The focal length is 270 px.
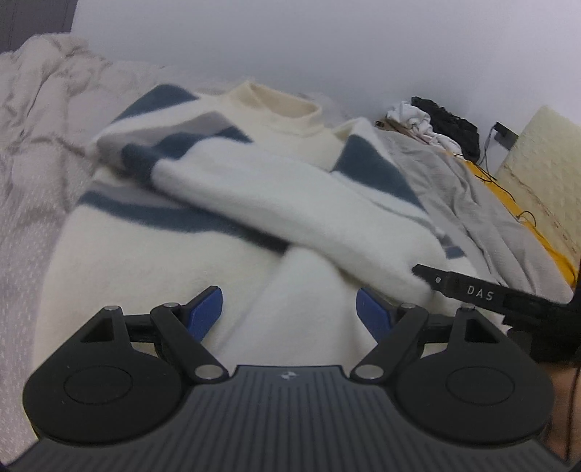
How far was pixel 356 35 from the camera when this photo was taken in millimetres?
890

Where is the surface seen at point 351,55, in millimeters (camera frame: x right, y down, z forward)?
(258, -735, 951)

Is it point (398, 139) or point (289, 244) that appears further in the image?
point (398, 139)

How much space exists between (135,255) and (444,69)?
1.39 meters

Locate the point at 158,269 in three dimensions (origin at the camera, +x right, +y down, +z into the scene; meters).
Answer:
(-0.087, 0.028, 0.159)

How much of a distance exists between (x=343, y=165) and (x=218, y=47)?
93.6cm

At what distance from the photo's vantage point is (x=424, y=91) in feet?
3.43

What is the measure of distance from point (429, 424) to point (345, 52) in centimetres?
121.3

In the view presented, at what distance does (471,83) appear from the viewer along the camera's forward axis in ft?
3.24

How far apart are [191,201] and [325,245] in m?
0.12

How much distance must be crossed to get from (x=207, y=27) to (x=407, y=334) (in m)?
1.23

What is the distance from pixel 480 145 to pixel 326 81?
0.83 metres

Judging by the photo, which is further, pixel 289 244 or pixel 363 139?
pixel 363 139

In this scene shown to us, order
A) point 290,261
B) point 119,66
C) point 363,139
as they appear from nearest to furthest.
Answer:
point 290,261 → point 363,139 → point 119,66

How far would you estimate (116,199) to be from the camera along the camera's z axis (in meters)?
0.18

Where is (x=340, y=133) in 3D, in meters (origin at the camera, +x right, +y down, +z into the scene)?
(0.094, -0.181, 0.490)

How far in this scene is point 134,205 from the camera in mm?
187

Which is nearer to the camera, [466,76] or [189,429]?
[189,429]

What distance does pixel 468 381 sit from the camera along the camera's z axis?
47 millimetres

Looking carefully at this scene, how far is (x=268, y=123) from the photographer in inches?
17.34

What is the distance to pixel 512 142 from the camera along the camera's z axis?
0.86m

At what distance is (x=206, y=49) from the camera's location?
913 mm

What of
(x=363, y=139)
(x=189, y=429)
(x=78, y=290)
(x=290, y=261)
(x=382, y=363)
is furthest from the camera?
(x=363, y=139)
